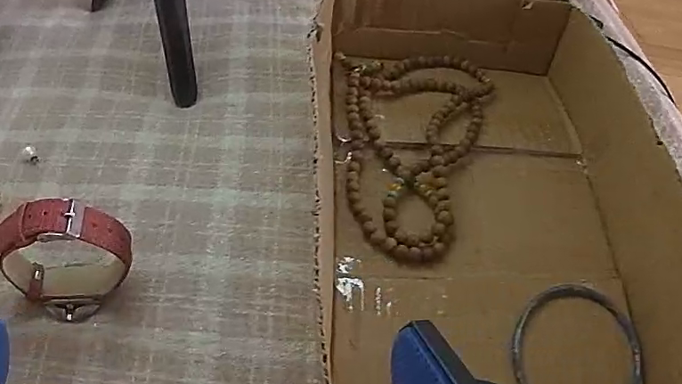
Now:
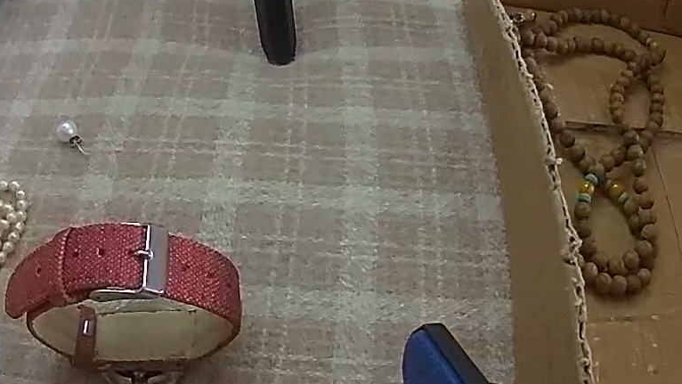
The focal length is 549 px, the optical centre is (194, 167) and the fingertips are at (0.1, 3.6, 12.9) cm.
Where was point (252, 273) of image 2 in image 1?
[147, 244]
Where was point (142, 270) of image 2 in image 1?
[67, 223]
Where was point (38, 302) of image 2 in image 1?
[6, 245]
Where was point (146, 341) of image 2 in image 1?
[75, 284]
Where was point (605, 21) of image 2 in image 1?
[447, 64]
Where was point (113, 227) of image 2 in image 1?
[52, 200]
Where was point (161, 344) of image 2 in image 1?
[85, 285]
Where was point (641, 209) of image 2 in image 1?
[439, 202]
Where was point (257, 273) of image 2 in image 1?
[150, 244]
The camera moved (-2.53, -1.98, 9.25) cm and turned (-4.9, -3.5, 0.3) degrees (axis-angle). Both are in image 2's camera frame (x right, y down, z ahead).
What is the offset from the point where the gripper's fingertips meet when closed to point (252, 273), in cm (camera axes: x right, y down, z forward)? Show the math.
Match in image 1: (147, 244)
Lens distortion: small
With the camera's turn undone = (147, 244) rotated by (4.9, 3.5, -0.3) degrees = (181, 197)
Parallax in y = 197 - 273 = -76 px
Pixels from centre = 197 - 167 = 30 px
Depth = (focal length * move down - pixels from centre * move ahead) / parallax = (549 * (-1.98) - 30 * 9.25) / (-76) = (-1087.02 - 277.5) / (-76) = -1364.52 / (-76) = 18.0 cm
Right of the camera = (x - centre x) * depth / focal length = (252 - 194) * 18.0 / 549 = 1.9 cm
Down from the camera = (y - centre y) * depth / focal length = (273 - 167) * 18.0 / 549 = 3.5 cm
Offset = (right, down, depth) - fingertips = (1.9, 3.5, 18.0) - (0.1, 3.6, 12.9) = (1.8, -0.1, 5.1) cm
Between the fingers? no
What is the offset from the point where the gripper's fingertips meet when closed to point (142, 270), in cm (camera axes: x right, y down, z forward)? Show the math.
Match in image 1: (67, 223)
Lens distortion: small
With the camera's turn undone = (67, 223) rotated by (4.9, 3.5, -0.3) degrees = (103, 176)
Parallax in y = 176 - 270 = -94 px
Pixels from centre = 176 - 167 = 9 px
Depth = (focal length * move down - pixels from centre * move ahead) / parallax = (549 * (-1.98) - 9 * 9.25) / (-94) = (-1087.02 - 83.25) / (-94) = -1170.27 / (-94) = 12.4 cm
Right of the camera = (x - centre x) * depth / focal length = (142 - 194) * 12.4 / 549 = -1.2 cm
Down from the camera = (y - centre y) * depth / focal length = (270 - 167) * 12.4 / 549 = 2.3 cm
Offset = (right, down, depth) - fingertips = (-1.2, 2.3, 12.4) - (0.1, 3.6, 12.9) = (-1.3, -1.3, -0.5) cm
Between the fingers? maybe
